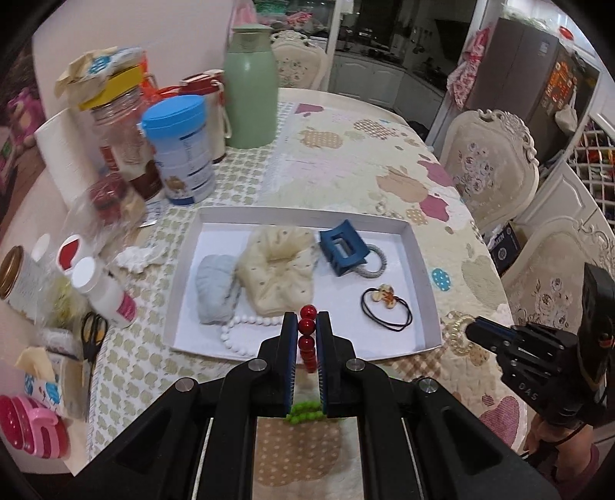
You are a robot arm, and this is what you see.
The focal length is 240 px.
Width across the cream scrunchie, please. Round it. -> Around 9 centimetres, I'd say.
between the cream scrunchie and the white tray which is further from camera -> It's the white tray.
Can you see whether the white bottle or the green flask is farther from the camera? -> That would be the green flask.
